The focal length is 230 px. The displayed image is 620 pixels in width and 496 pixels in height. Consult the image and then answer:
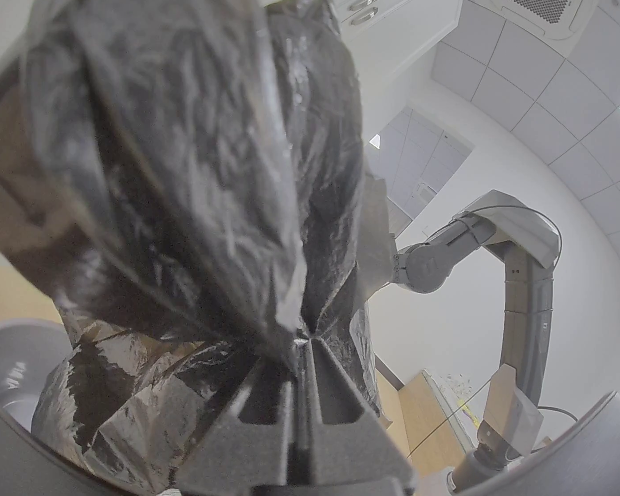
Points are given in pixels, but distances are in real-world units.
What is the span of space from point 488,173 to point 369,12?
2.13 m

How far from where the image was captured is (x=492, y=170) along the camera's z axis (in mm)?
1823

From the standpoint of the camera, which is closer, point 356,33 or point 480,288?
point 356,33

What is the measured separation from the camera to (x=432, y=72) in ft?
6.69

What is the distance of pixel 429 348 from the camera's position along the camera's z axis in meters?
1.94

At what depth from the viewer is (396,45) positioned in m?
0.60

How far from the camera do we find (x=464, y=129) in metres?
1.98

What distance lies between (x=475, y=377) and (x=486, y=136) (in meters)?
2.35

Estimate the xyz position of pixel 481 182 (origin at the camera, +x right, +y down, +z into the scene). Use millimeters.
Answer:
(1662, -578, 1865)

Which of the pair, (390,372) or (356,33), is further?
(390,372)

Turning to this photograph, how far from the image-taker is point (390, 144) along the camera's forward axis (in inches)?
155.99

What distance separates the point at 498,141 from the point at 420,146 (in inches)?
68.01

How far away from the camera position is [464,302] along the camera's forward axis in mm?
1863

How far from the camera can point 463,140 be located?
6.644 ft

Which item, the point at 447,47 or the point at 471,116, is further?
the point at 471,116

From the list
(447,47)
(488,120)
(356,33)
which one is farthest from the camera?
(488,120)

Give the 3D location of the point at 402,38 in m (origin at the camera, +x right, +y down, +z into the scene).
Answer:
(0.351, -0.734, 0.589)

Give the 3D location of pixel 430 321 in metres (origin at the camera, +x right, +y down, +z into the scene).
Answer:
(1.099, 0.694, 1.965)

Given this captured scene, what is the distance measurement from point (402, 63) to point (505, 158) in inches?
74.84

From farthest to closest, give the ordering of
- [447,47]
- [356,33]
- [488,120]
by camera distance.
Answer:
[488,120]
[447,47]
[356,33]

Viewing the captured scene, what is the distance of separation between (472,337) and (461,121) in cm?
216.2

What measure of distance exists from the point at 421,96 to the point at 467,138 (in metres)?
0.74

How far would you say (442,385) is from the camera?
1.68m
